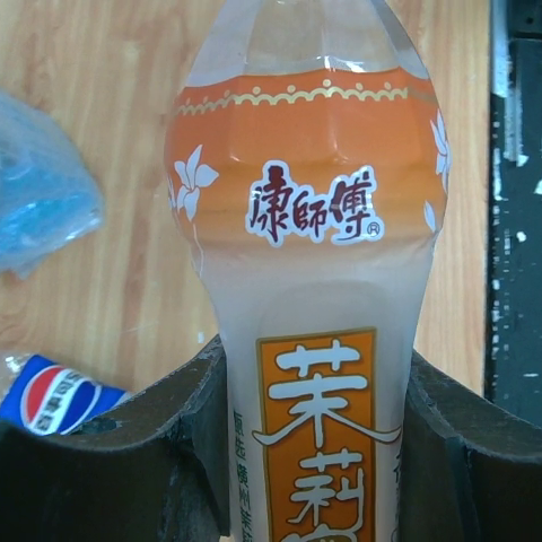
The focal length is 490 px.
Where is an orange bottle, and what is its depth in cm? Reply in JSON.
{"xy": [309, 157], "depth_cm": 7.5}
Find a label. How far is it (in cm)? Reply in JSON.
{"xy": [53, 400], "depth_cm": 32.1}
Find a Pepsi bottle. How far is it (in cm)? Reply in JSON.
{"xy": [10, 386], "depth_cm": 33.0}
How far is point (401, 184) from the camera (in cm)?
7.9
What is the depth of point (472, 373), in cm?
36.0
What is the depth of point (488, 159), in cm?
38.7
